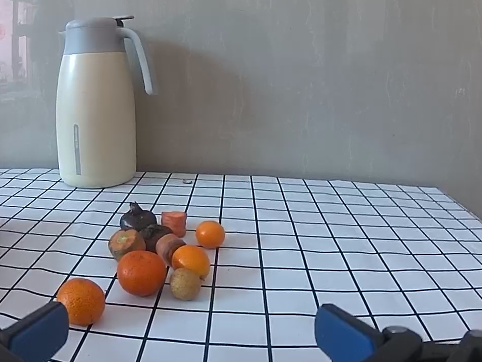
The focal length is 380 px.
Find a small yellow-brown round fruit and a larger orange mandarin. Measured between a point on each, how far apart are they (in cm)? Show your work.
Small yellow-brown round fruit: at (185, 284), depth ~ 32.5 cm
Larger orange mandarin: at (141, 272), depth ~ 32.7 cm
Gap across the image ~ 4.0 cm
Depth gap = 32.7 - 32.5 = 0.2 cm
Distance = sqrt(gap across the image**2 + depth gap**2) = sqrt(4.0**2 + 0.2**2) = 4.0 cm
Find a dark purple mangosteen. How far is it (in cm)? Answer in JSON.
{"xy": [138, 219], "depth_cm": 44.5}
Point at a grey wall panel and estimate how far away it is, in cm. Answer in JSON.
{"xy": [355, 48], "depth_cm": 59.6}
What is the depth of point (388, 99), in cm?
62.1
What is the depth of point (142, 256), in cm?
33.6
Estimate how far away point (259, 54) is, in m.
0.625
